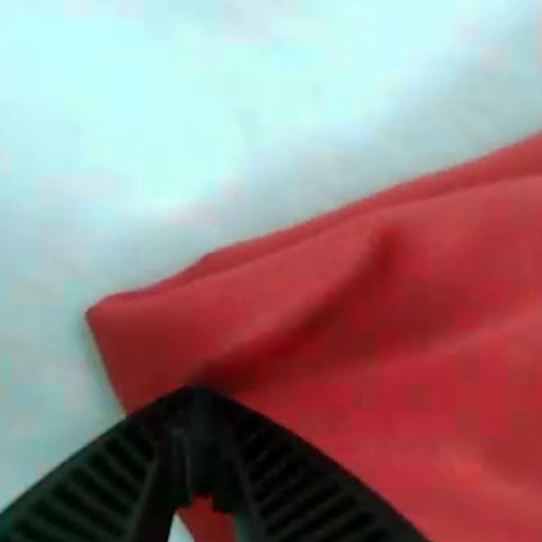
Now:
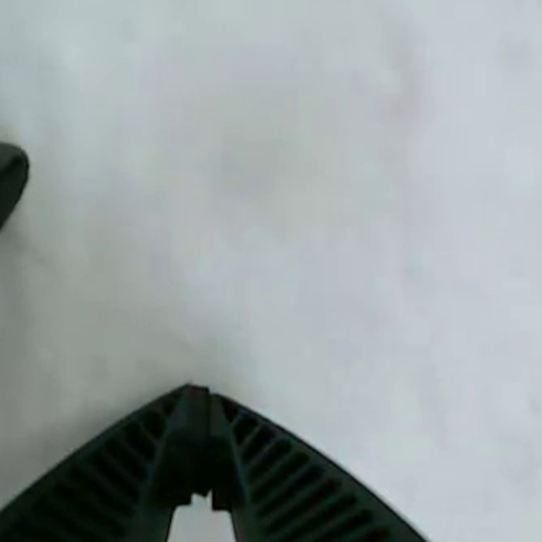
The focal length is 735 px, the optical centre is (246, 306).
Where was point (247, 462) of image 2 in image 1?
on the gripper
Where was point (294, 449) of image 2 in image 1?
on the gripper
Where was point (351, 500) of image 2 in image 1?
on the gripper
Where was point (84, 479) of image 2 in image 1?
on the gripper
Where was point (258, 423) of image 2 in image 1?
on the gripper
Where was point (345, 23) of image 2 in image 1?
out of view
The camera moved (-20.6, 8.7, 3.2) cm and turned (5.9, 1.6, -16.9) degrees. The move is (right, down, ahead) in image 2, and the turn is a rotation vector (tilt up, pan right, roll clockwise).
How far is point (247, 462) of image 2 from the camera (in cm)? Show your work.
Same point in image 1: it moves with the camera, so can't triangulate
Estimated depth ≈ 10.4 cm
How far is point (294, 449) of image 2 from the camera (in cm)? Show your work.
Same point in image 1: it moves with the camera, so can't triangulate
Estimated depth ≈ 10.5 cm
